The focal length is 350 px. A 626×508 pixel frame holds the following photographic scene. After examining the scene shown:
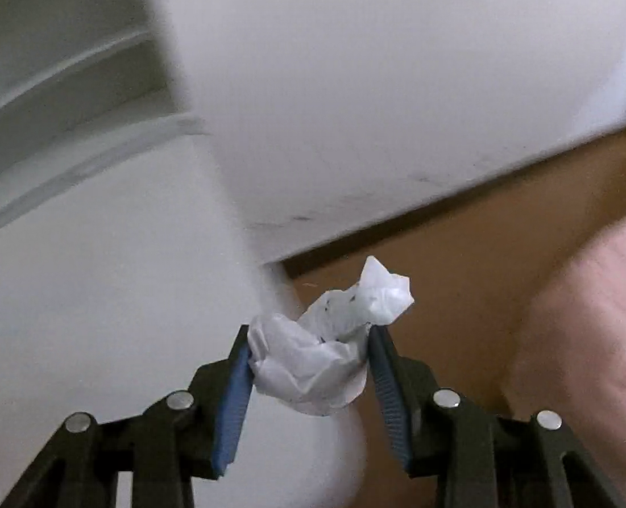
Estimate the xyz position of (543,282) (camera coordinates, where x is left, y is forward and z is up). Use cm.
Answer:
(-71.1, 90.7, -8.9)

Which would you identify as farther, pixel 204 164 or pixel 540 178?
pixel 540 178

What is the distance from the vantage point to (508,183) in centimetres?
121.3

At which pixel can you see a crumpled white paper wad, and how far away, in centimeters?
[328, 343], 11.0 centimeters

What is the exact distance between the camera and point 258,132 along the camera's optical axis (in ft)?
2.284

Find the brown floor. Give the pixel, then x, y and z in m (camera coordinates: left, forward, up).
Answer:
(471, 265), at (-0.482, 0.985, -0.034)

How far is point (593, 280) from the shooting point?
0.424 metres

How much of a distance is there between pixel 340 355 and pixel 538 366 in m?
0.534

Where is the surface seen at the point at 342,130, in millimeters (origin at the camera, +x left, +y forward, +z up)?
(-69, 776, 286)

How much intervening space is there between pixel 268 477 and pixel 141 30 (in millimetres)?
436

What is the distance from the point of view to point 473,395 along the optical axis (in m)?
0.730

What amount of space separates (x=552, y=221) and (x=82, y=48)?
141.7 centimetres

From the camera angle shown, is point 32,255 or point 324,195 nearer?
point 32,255

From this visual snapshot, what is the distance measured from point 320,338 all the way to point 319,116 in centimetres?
69.5

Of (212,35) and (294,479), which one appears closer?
(294,479)

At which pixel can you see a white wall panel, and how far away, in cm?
[397, 48], 65.8 cm

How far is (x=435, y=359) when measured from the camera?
2.659 ft

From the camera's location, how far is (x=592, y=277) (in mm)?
429

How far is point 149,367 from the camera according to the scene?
0.183 metres

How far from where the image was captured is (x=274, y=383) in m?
0.105
